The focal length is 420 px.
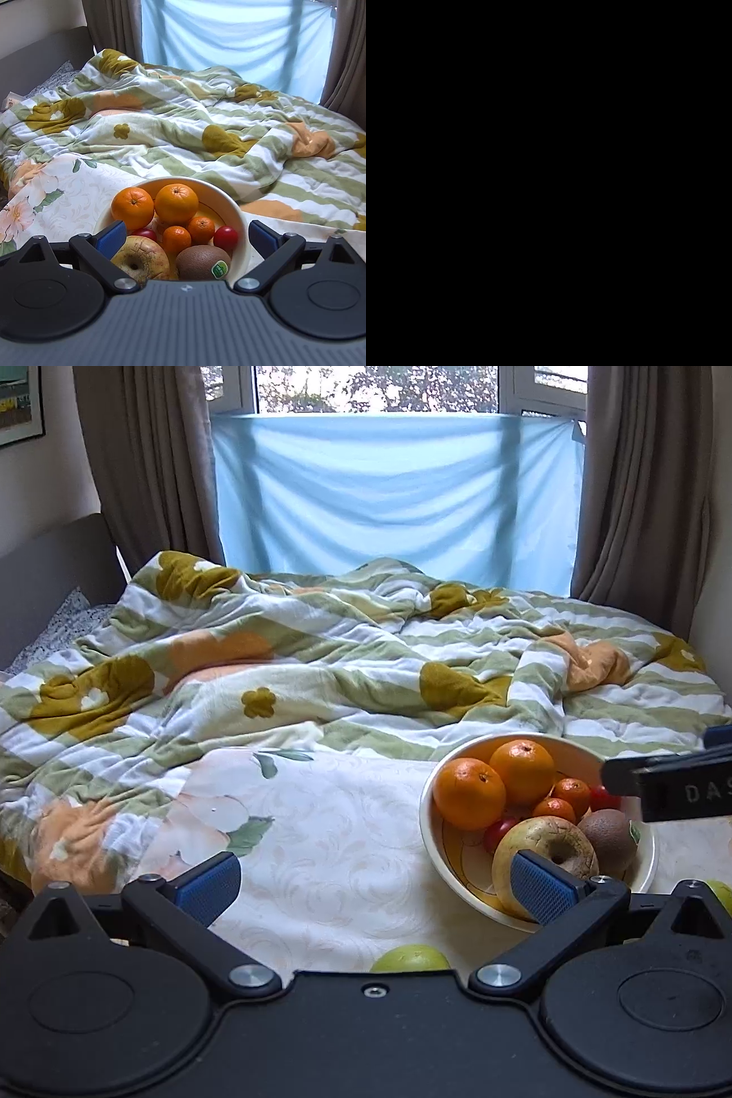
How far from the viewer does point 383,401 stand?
42.52 inches

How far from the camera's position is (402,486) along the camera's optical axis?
4.116 feet

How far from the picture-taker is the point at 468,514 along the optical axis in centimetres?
128.1

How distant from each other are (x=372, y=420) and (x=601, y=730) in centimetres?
118.4

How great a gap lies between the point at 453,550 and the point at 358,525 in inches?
13.70

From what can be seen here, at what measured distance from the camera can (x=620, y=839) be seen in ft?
0.842

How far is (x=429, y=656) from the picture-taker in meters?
0.912

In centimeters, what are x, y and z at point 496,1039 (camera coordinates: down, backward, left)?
(4.2, -4.4, -1.8)

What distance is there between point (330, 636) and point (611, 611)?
86.7 cm

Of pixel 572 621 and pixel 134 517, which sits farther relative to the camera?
pixel 134 517

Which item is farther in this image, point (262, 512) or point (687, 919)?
point (262, 512)

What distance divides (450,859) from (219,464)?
5.138 feet

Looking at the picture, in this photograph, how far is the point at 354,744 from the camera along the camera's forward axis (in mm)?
684

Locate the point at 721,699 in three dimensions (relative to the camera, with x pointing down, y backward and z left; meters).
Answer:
(-0.093, -0.701, -0.811)

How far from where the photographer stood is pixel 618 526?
102.4 cm

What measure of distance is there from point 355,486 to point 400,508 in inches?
6.91

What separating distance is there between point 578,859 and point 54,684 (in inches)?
39.76

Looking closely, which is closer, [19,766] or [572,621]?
[19,766]

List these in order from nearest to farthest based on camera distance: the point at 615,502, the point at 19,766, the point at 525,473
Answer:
the point at 19,766 < the point at 615,502 < the point at 525,473

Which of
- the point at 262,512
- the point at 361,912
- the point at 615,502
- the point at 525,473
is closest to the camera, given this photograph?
the point at 361,912

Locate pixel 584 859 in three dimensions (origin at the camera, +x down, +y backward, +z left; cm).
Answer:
(7.7, -22.7, -13.5)

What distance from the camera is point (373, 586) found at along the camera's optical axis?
1.152 metres

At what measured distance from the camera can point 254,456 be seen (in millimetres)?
1228
